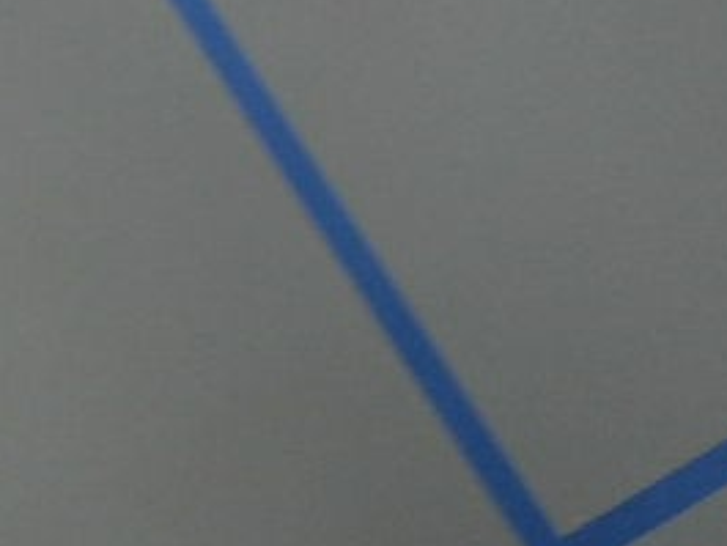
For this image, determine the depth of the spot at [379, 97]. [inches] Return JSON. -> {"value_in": 14.7}
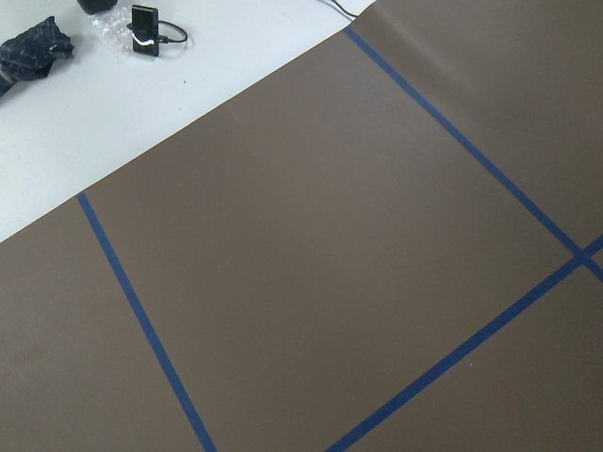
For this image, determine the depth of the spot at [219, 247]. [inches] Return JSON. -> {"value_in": 19.3}
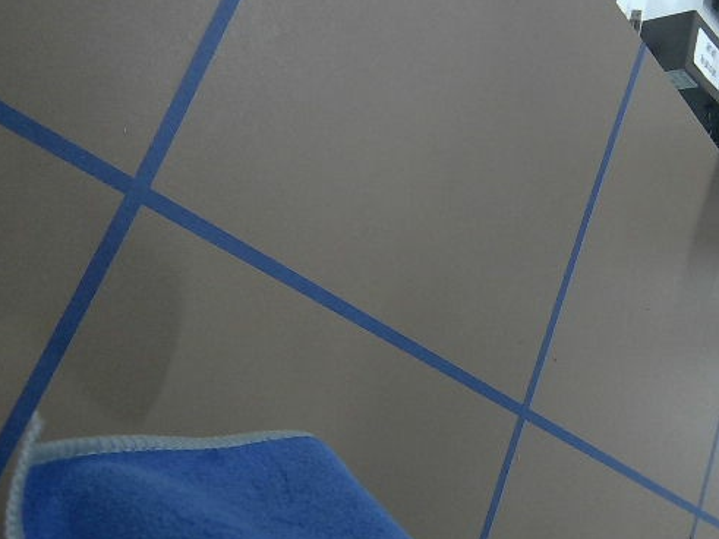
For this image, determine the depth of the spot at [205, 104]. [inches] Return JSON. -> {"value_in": 15.4}
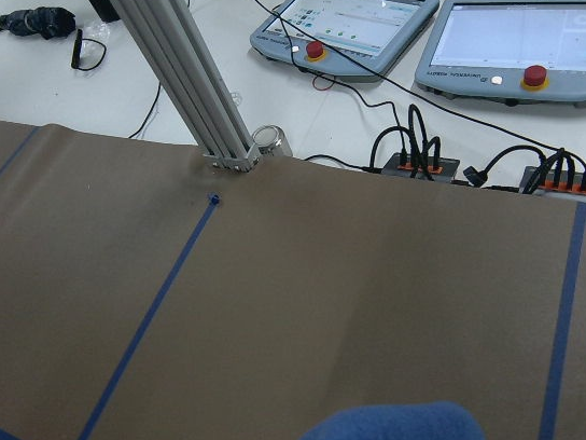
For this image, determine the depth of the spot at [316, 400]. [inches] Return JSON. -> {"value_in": 17.6}
